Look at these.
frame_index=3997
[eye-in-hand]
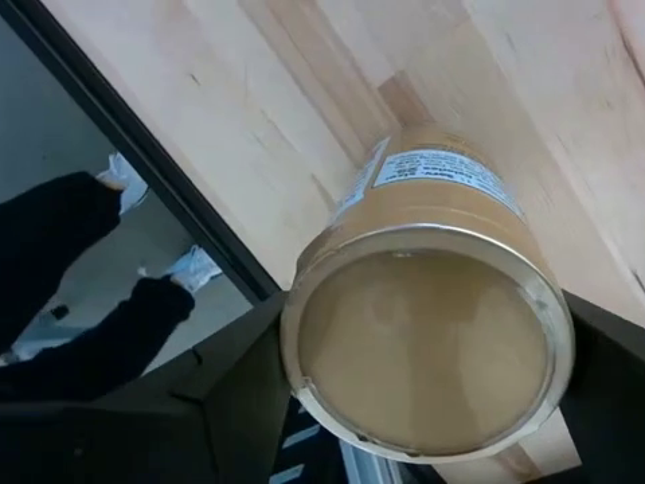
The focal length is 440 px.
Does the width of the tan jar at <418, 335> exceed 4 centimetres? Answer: yes
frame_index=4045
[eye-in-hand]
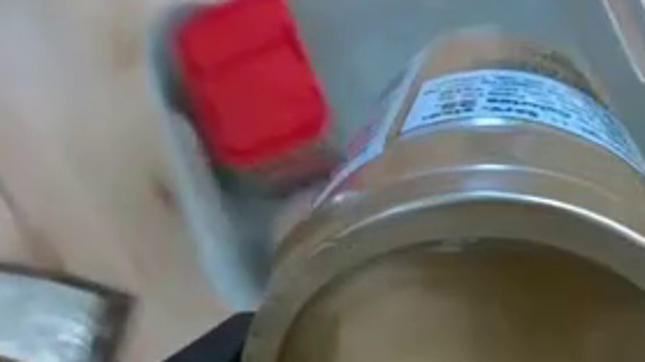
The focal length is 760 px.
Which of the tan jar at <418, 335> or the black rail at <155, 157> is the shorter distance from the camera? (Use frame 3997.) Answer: tan jar
